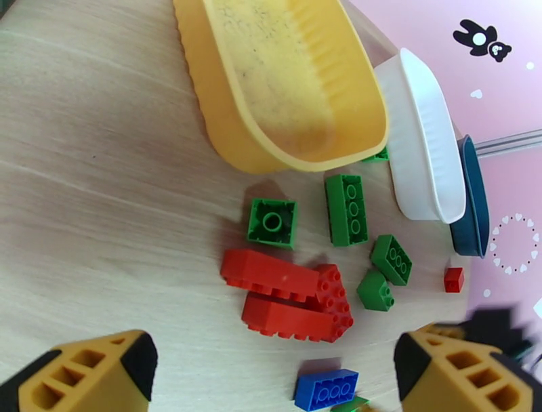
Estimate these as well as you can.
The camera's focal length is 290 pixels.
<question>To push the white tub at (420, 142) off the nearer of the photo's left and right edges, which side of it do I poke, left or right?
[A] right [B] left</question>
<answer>B</answer>
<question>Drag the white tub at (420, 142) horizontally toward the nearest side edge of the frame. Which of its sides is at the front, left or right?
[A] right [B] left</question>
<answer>A</answer>
